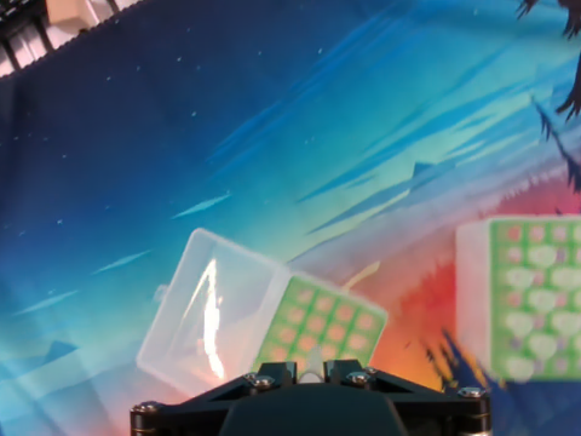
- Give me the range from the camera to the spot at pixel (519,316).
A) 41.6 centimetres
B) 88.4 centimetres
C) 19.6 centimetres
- A
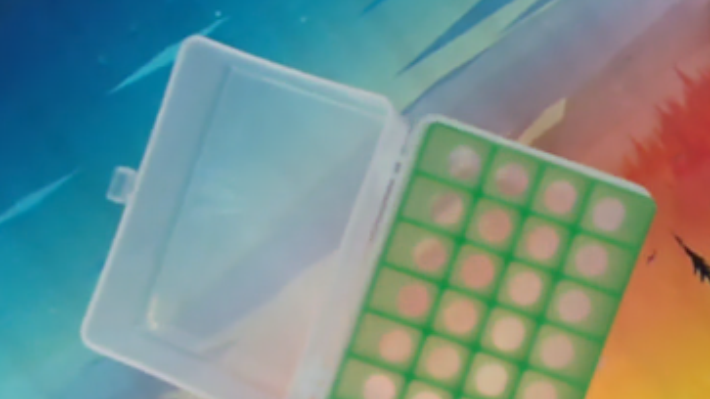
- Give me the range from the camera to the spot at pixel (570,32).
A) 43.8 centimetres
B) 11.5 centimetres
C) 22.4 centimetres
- A
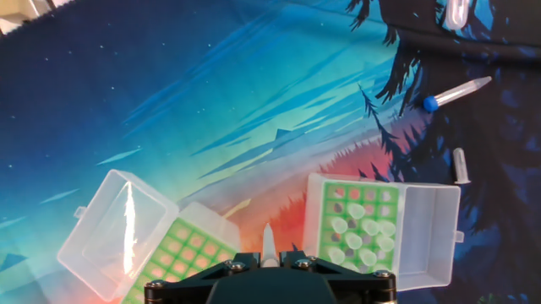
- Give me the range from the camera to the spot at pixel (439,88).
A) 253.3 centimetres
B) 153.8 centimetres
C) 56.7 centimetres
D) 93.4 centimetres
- C
